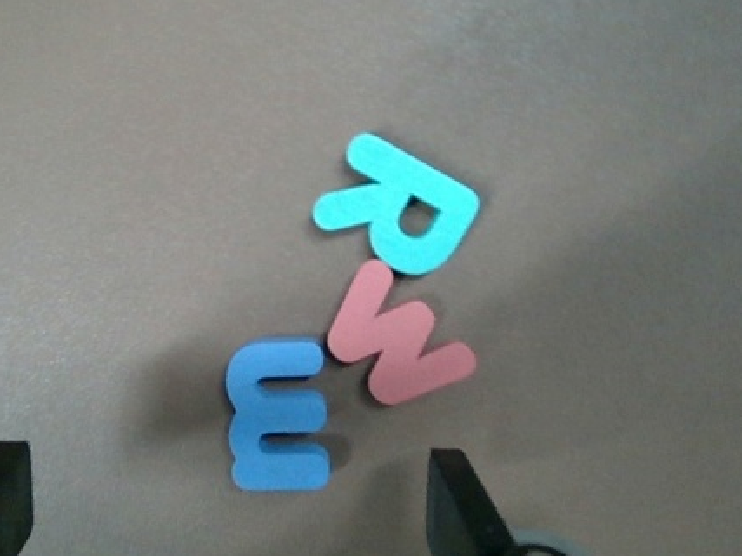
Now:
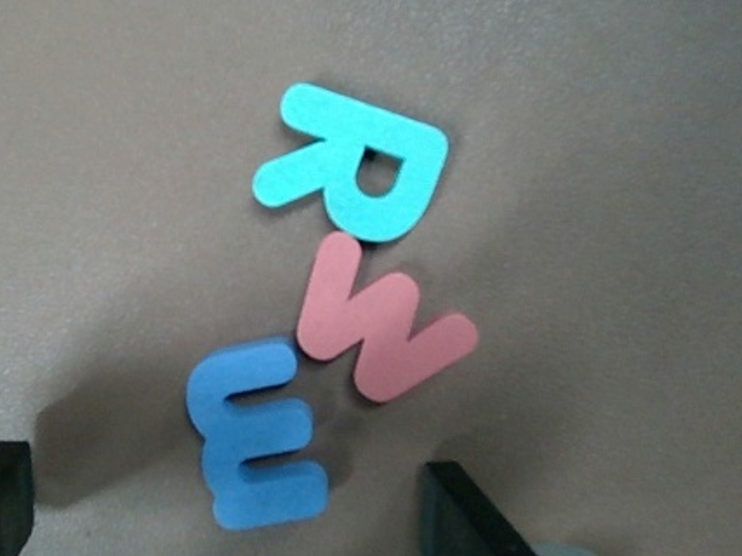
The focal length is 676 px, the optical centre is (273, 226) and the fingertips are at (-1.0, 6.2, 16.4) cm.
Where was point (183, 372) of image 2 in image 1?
[225, 353]
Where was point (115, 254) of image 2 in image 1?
[183, 245]
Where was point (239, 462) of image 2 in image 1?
[260, 434]
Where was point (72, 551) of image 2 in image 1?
[101, 488]
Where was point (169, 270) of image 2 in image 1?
[227, 266]
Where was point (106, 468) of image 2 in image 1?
[144, 422]
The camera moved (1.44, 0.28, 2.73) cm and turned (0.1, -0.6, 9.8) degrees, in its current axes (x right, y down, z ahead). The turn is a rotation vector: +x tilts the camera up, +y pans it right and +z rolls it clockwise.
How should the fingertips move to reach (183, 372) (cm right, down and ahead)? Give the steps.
In image 1: (225, 353)
Lens distortion: small
Corrected for the turn = (225, 353) rotated by (-0.1, 0.6, -9.8) degrees = (254, 360)
Disparity in x = 254 − 183 = 71 px
Pixels from centre = 254 − 273 = -19 px
Depth = (focal length × move right − pixels from centre × move ahead) ÷ disparity = (676 × 1.44 − (-19) × 2.73) ÷ 71 = (973.44 − (-51.87)) ÷ 71 = 1025.31 ÷ 71 = 14.4 cm
Right of the camera = (x − centre x) × depth ÷ focal length = (183 − 273) × 14.4 ÷ 676 = -1.9 cm
Down from the camera = (y − centre y) × depth ÷ focal length = (372 − 226) × 14.4 ÷ 676 = 3.1 cm
From the fingertips = (right, down, depth) − fingertips = (-1.9, 3.1, 14.4) − (-1.0, 6.2, 16.4) = (-0.9, -3.1, -2.0) cm
Between the fingers? no
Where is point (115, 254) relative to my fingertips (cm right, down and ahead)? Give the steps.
In image 1: (183, 245)
Lens distortion: small
Corrected for the turn = (183, 245) rotated by (-0.1, 0.6, -9.8) degrees = (195, 261)
Disparity in x = 195 − 115 = 80 px
Pixels from centre = 195 − 273 = -78 px
Depth = (focal length × move right − pixels from centre × move ahead) ÷ disparity = (676 × 1.44 − (-78) × 2.73) ÷ 80 = (973.44 − (-212.94)) ÷ 80 = 1186.38 ÷ 80 = 14.8 cm
Right of the camera = (x − centre x) × depth ÷ focal length = (115 − 273) × 14.8 ÷ 676 = -3.5 cm
Down from the camera = (y − centre y) × depth ÷ focal length = (254 − 226) × 14.8 ÷ 676 = 0.6 cm
From the fingertips = (right, down, depth) − fingertips = (-3.5, 0.6, 14.8) − (-1.0, 6.2, 16.4) = (-2.5, -5.6, -1.6) cm
Between the fingers? no
